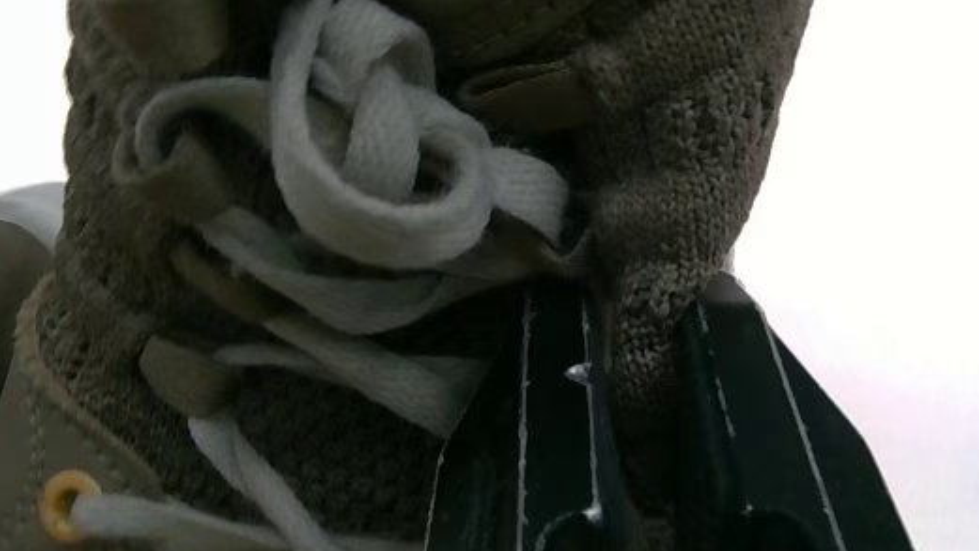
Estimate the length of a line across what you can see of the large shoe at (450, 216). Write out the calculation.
True size ≈ 7.7 cm
Endpoints: (66, 158), (723, 258)
Apparent size = √((723 - 66)² + (258 - 158)²) = 665 px
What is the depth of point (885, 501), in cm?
6.2
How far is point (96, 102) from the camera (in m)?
0.077
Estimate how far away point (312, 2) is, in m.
0.066
